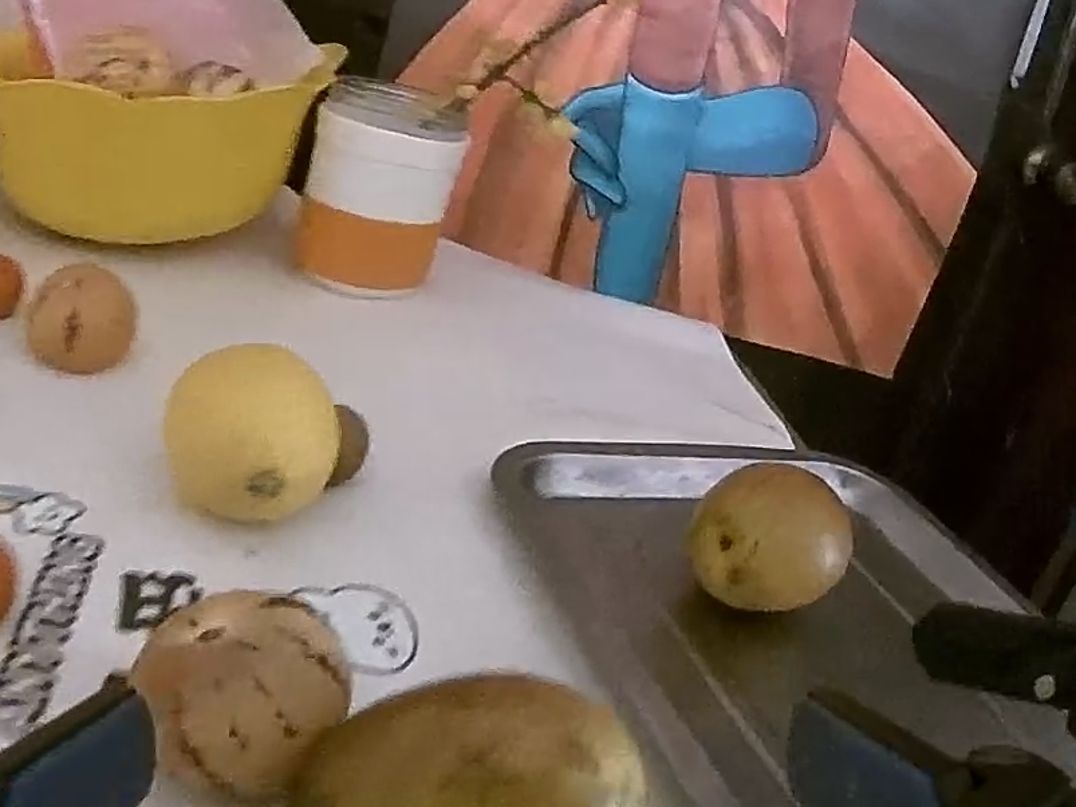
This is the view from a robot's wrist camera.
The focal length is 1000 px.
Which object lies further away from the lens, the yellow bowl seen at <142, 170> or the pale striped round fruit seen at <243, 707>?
the yellow bowl
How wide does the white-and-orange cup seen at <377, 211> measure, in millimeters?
76 millimeters
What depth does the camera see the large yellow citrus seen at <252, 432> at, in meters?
0.289 meters
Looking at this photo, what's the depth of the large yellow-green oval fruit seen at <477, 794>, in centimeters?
18.2 centimeters
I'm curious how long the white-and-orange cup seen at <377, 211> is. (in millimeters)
111 millimeters
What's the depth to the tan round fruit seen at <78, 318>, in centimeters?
35.7 centimeters
